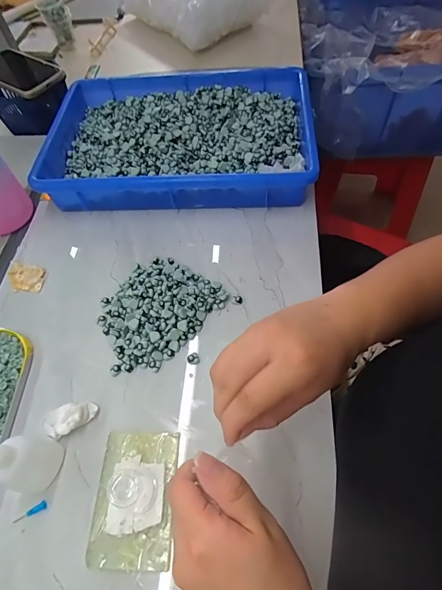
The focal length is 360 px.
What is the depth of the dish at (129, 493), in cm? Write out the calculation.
Opposite edges: (107, 490), (156, 490)
Actual size ≈ 4.2 cm
Size in pixels = 156 - 107 = 49 px
Depth = focal length × actual size / size in pixels = 360 × 4.2 / 49 = 30.9 cm
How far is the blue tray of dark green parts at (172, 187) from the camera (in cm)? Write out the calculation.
Opposite edges: (31, 169), (319, 160)
Actual size ≈ 42.1 cm
Size in pixels = √((319 - 31)² + (169 - 160)²) = 288 px
Depth = focal length × actual size / size in pixels = 360 × 42.1 / 288 = 52.6 cm
